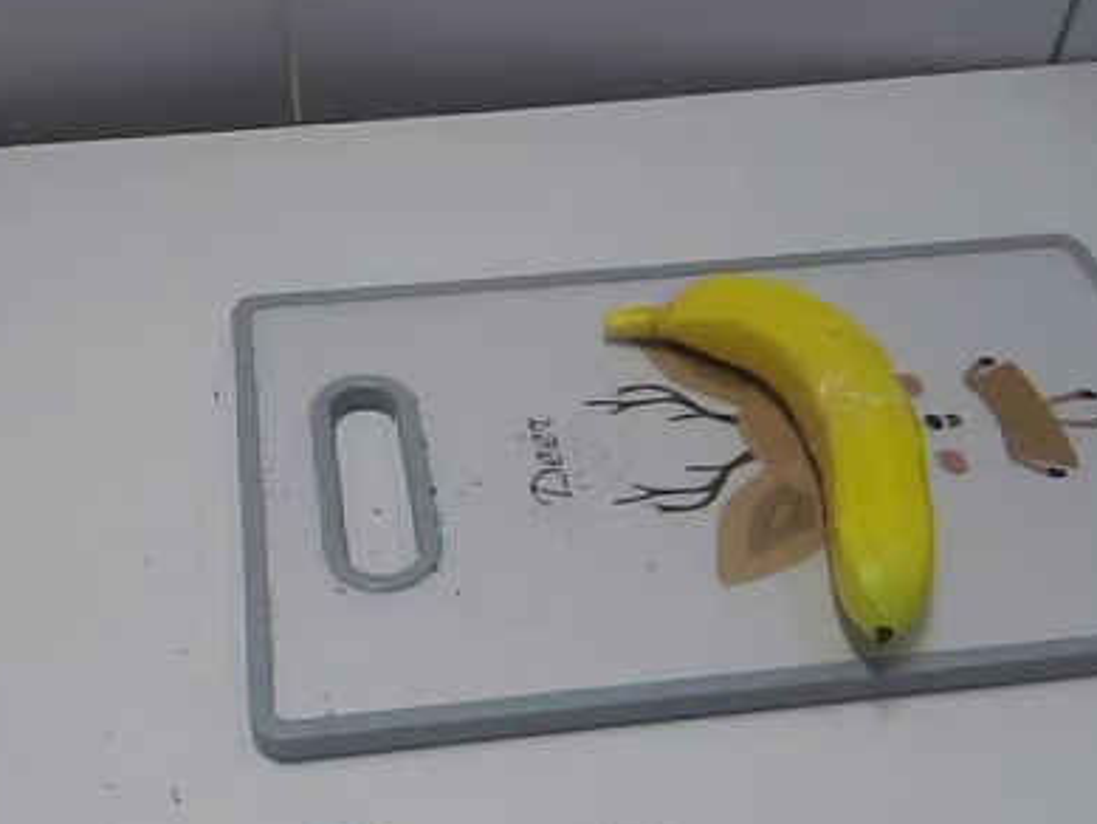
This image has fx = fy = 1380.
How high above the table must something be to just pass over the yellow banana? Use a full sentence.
The top of the yellow banana is 4.0cm above the table.
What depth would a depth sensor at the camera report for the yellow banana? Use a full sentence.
By my estimate, the yellow banana is 48.2cm from the camera.
